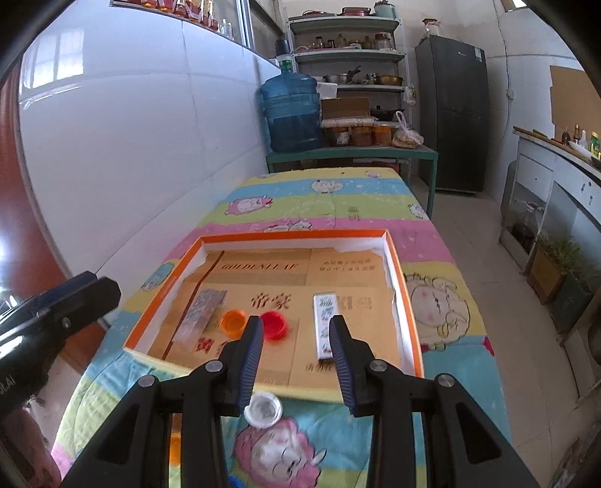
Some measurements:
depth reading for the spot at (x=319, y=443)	0.141 meters
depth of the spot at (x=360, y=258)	0.315 meters
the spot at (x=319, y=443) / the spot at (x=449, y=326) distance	0.179 meters
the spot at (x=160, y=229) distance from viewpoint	0.393 meters
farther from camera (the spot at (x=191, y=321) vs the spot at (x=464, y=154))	The spot at (x=464, y=154)
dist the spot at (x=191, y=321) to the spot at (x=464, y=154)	2.263 meters
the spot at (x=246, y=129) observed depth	0.772 meters
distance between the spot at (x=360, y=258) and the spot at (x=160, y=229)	0.372 meters
